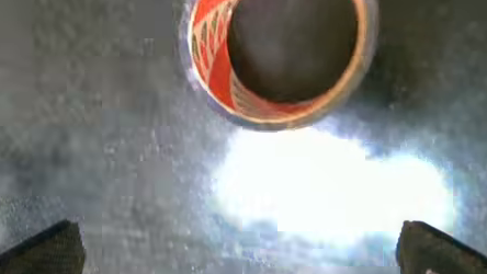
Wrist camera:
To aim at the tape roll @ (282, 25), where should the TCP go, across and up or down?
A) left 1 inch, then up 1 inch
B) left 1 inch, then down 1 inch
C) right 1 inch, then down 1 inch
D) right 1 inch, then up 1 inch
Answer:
D)
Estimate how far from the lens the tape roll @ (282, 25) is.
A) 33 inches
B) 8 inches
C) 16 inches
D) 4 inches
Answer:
B)
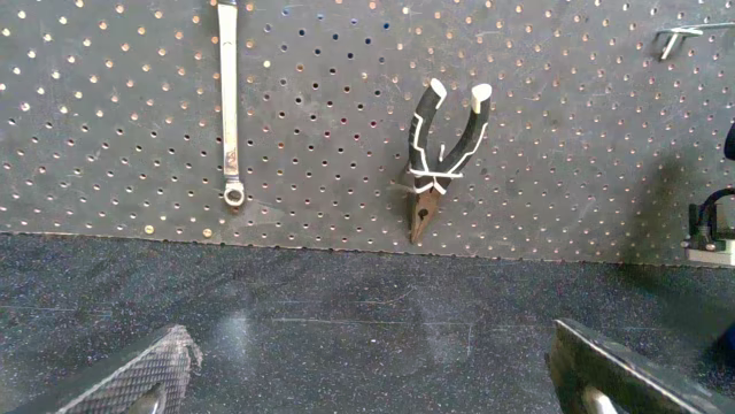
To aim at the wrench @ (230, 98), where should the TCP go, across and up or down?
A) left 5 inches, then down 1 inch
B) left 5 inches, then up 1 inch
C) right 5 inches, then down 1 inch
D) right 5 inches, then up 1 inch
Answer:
B)
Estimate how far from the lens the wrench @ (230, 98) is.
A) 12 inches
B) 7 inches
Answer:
A)
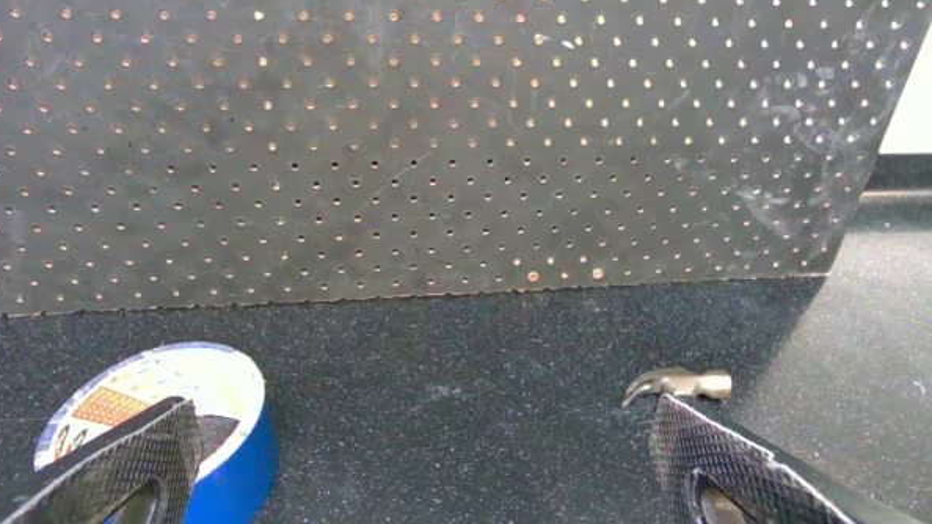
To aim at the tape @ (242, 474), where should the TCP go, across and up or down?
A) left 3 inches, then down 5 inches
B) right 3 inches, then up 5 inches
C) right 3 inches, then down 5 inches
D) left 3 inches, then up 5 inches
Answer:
A)
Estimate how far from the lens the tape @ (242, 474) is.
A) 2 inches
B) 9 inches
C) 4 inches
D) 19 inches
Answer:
B)
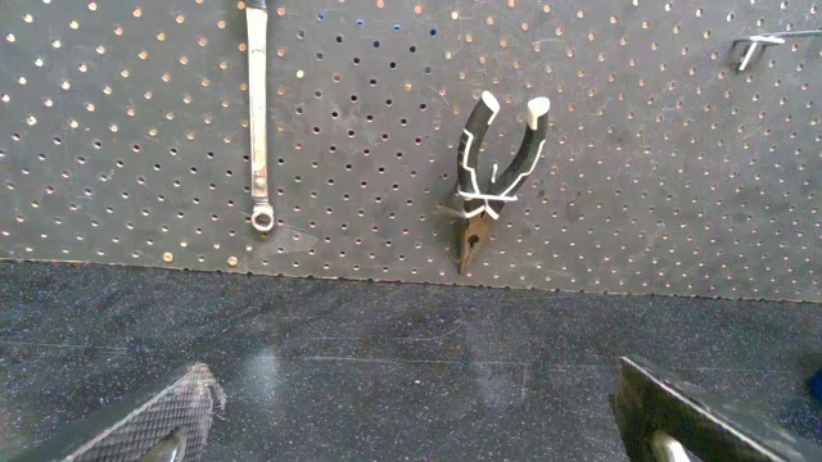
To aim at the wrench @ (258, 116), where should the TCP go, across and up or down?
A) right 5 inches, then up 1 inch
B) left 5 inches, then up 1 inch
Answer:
B)
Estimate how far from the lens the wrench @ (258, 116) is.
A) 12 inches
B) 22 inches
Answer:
A)
